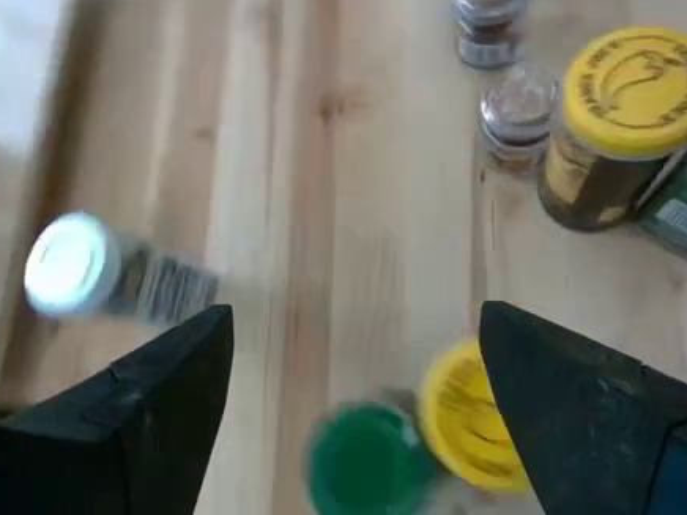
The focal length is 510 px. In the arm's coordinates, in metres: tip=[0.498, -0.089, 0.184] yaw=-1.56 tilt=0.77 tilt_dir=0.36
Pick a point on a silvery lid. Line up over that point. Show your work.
Silvery lid: at (519, 100)
Spot straight below the gripper: (441, 387)
Gap right in the image ≈ 0.055 m
Gap up in the image ≈ 0.135 m
Image right, in the arm's axes = (cos(yaw), sin(yaw)) = (cos(-1.56), sin(-1.56)) = (0.011, -1.000)
Image up, in the arm's axes = (-sin(yaw), cos(yaw)) = (1.000, 0.011)
Move = gap right × image right + gap up × image up = 0.055 × (0.011, -1.000) + 0.135 × (1.000, 0.011) = (0.136, -0.054) m
New position = tip + move = (0.498, -0.089) + (0.136, -0.054) = (0.634, -0.143) m
Length of the move = √(0.136² + (-0.054)²) = 0.146 m
Lined up to begin with (within 0.02 m)? 0.146 ≥ 0.02, so no
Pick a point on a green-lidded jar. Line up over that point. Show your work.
Green-lidded jar: at (371, 465)
Spot straight below the gripper: (441, 387)
Gap right in the image ≈ -0.016 m
Gap up in the image ≈ -0.033 m
Image right, in the arm's axes = (cos(yaw), sin(yaw)) = (cos(-1.56), sin(-1.56)) = (0.011, -1.000)
Image up, in the arm's axes = (-sin(yaw), cos(yaw)) = (1.000, 0.011)
Move = gap right × image right + gap up × image up = -0.016 × (0.011, -1.000) + (-0.033) × (1.000, 0.011) = (-0.033, 0.016) m
New position = tip + move = (0.498, -0.089) + (-0.033, 0.016) = (0.465, -0.073) m
Length of the move = √((-0.033)² + 0.016²) = 0.037 m
Lined up to begin with (within 0.02 m)? 0.037 ≥ 0.02, so no
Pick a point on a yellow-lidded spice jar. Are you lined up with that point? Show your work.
Yellow-lidded spice jar: at (642, 84)
Spot straight below the gripper: (441, 387)
Gap right in the image ≈ 0.090 m
Gap up in the image ≈ 0.095 m
Image right, in the arm's axes = (cos(yaw), sin(yaw)) = (cos(-1.56), sin(-1.56)) = (0.011, -1.000)
Image up, in the arm's axes = (-sin(yaw), cos(yaw)) = (1.000, 0.011)
Move = gap right × image right + gap up × image up = 0.090 × (0.011, -1.000) + 0.095 × (1.000, 0.011) = (0.096, -0.089) m
New position = tip + move = (0.498, -0.089) + (0.096, -0.089) = (0.594, -0.178) m
Length of the move = √(0.096² + (-0.089)²) = 0.131 m
Lined up (within 0.02 m)? 0.131 ≥ 0.02, so no
